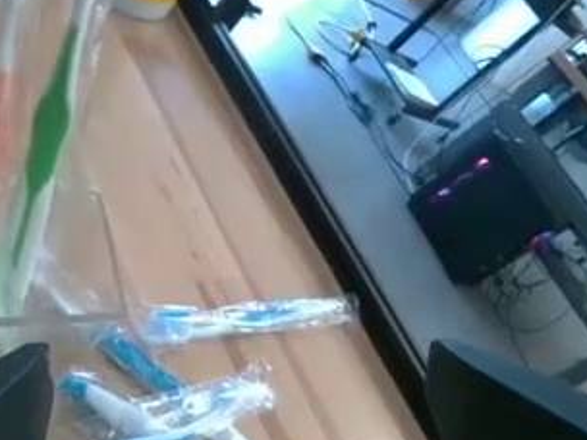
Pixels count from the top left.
Relative to the camera, the point at column 12, row 439 sits at a depth of 0.08 meters.
The camera's distance to the point at column 472, row 45 is greater than its distance to the point at column 543, row 124 by 0.71 meters.
The real-world distance between the point at column 578, row 80 and the point at column 472, row 45 is approximately 1.10 meters.
The point at column 578, row 80 has a depth from the camera of 3.00 meters.
Looking at the point at column 186, row 83 and the point at column 292, row 49, the one further back is the point at column 292, row 49.
Measured from the camera, the point at column 584, row 109 is 3.20 meters away.
